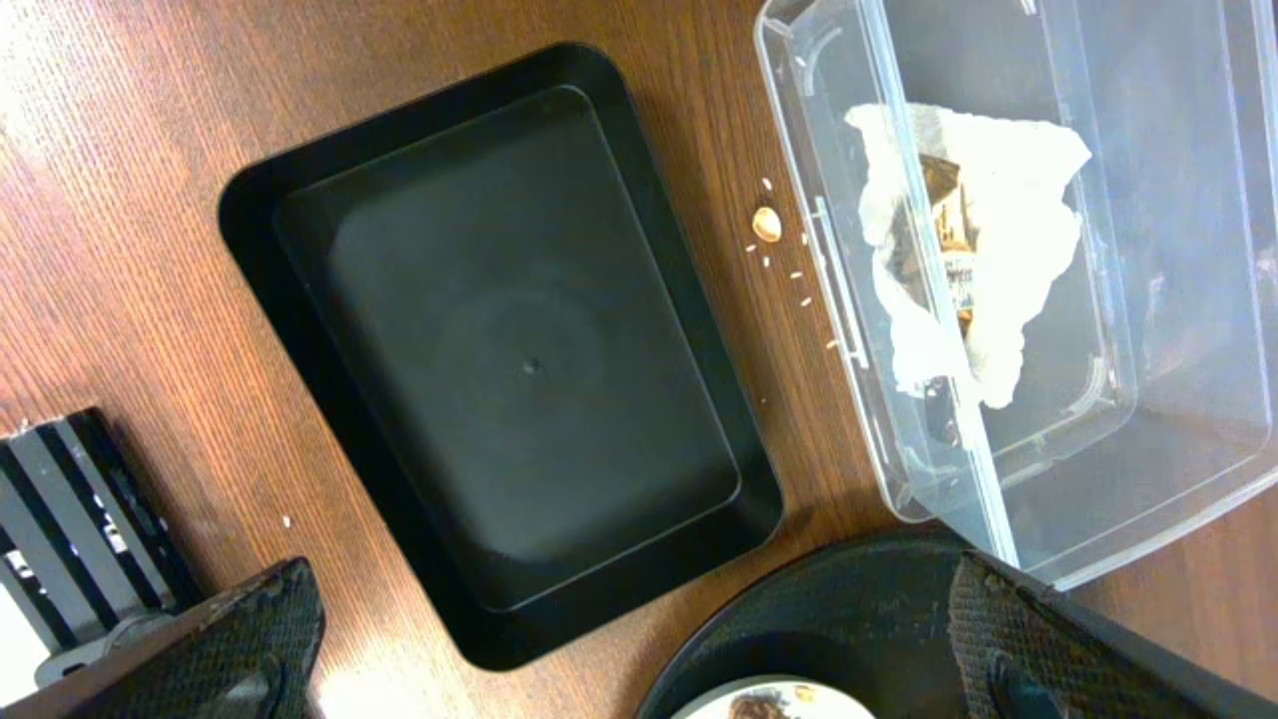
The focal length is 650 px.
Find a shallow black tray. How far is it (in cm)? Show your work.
Location: (454, 240)
Edge pixels: (403, 108), (606, 620)
Size in pixels = √((606 - 403)² + (620 - 108)²) = 551 px
Physical size ≈ 28.1 cm
Depth = focal length · physical size / size in pixels = 650 · 28.1 / 551 = 33.1 cm
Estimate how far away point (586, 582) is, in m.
0.373
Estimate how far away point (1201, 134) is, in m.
0.326
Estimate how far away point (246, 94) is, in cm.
29.7
